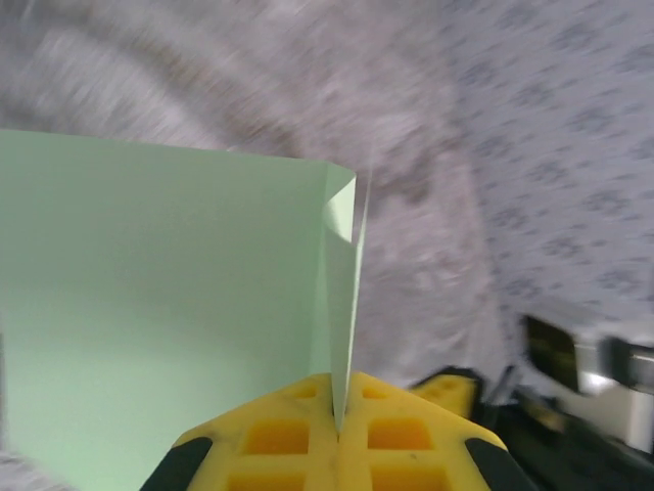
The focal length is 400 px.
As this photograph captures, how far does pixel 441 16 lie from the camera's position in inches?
24.05

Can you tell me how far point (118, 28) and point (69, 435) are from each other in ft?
0.641

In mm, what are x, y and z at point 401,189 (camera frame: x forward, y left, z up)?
(428, -73, 60)

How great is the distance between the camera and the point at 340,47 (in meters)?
0.373

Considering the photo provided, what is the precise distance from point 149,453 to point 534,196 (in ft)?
1.988

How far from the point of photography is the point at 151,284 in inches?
6.03

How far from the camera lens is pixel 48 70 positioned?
0.179 metres

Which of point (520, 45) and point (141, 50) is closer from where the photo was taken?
point (141, 50)

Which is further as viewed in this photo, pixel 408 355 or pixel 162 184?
pixel 408 355

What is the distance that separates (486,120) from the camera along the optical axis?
24.75 inches

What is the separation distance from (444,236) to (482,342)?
173 millimetres

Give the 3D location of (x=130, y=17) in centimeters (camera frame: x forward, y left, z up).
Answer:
(21.3, 10.8, 12.2)

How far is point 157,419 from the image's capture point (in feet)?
0.529

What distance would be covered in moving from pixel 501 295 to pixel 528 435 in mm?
449

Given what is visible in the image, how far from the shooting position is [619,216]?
21.51 inches

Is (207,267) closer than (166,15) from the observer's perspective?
Yes

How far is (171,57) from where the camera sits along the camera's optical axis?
0.229m
